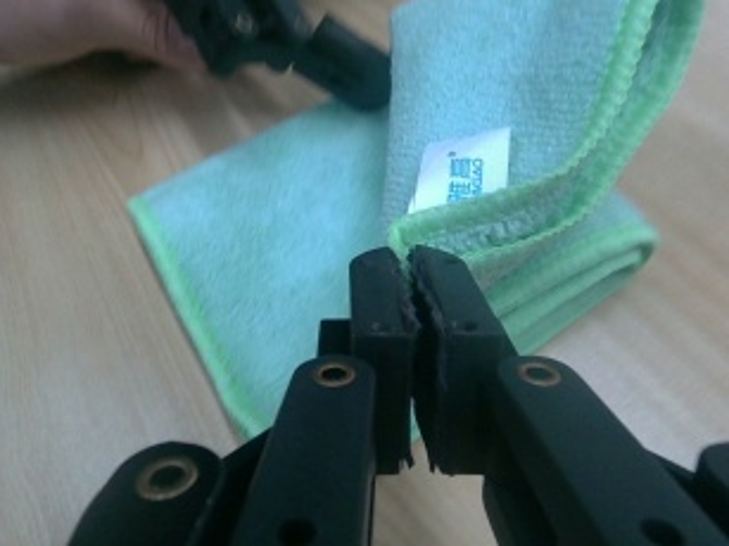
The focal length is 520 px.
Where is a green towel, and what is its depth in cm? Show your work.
Location: (252, 278)
Endpoints: (393, 95), (561, 328)
Apparent span = √((561 - 393)² + (328 - 95)²) = 287 px
True span ≈ 9.1 cm
Distance = focal length · true span / apparent span = 520 · 9.1 / 287 = 16.5 cm
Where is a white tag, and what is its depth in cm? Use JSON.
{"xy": [464, 164], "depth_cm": 14.4}
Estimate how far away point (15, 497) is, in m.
0.15
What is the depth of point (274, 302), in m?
0.17
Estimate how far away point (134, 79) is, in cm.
24.4
